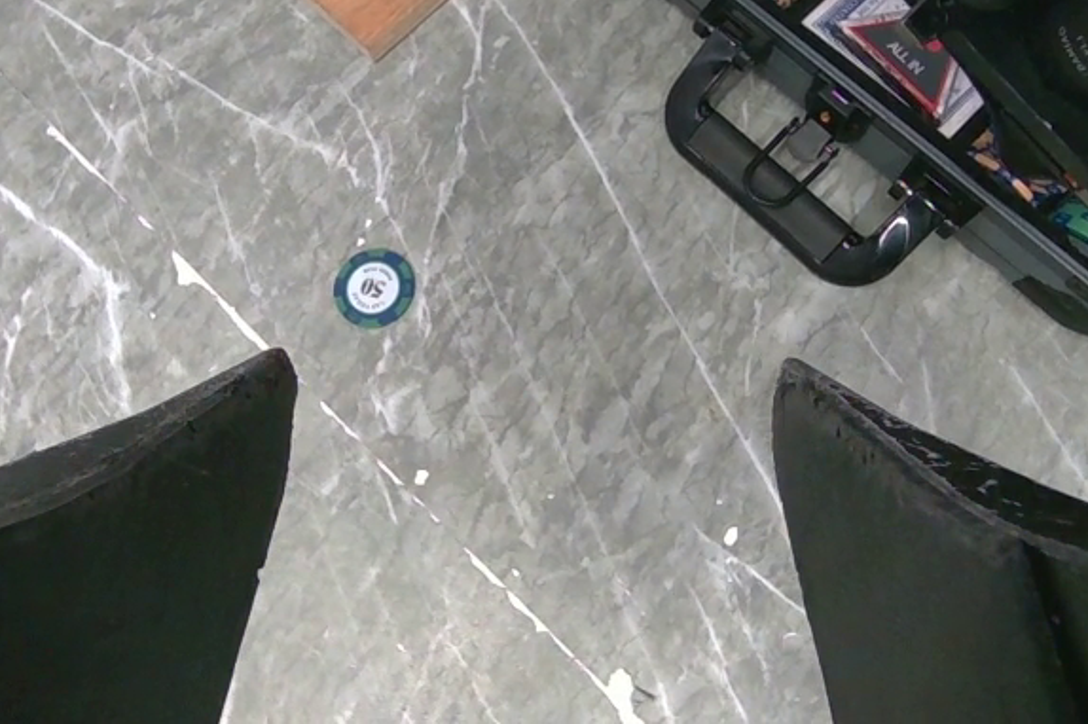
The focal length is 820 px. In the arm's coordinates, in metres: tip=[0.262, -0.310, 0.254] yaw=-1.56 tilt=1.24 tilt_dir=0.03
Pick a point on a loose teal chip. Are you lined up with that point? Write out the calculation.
Loose teal chip: at (374, 289)
Where the gripper would land, going straight down: (581, 493)
Error right in the image ≈ -0.103 m
Error up in the image ≈ 0.096 m
Image right, in the arm's axes = (cos(yaw), sin(yaw)) = (cos(-1.56), sin(-1.56)) = (0.011, -1.000)
Image up, in the arm's axes = (-sin(yaw), cos(yaw)) = (1.000, 0.011)
Move = error right × image right + error up × image up = -0.103 × (0.011, -1.000) + 0.096 × (1.000, 0.011) = (0.095, 0.104) m
Target = tip + move = (0.262, -0.310) + (0.095, 0.104) = (0.357, -0.206) m
Distance to move = √(0.095² + 0.104²) = 0.141 m
Lined up (within 0.02 m)? 0.141 ≥ 0.02, so no
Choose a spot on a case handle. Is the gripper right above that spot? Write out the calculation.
Case handle: at (753, 173)
Where the gripper would land, going straight down: (581, 493)
Error right in the image ≈ 0.083 m
Error up in the image ≈ 0.145 m
Image right, in the arm's axes = (cos(yaw), sin(yaw)) = (cos(-1.56), sin(-1.56)) = (0.011, -1.000)
Image up, in the arm's axes = (-sin(yaw), cos(yaw)) = (1.000, 0.011)
Move = error right × image right + error up × image up = 0.083 × (0.011, -1.000) + 0.145 × (1.000, 0.011) = (0.146, -0.081) m
Target = tip + move = (0.262, -0.310) + (0.146, -0.081) = (0.408, -0.391) m
Distance to move = √(0.146² + (-0.081)²) = 0.167 m
Lined up (within 0.02 m)? 0.167 ≥ 0.02, so no
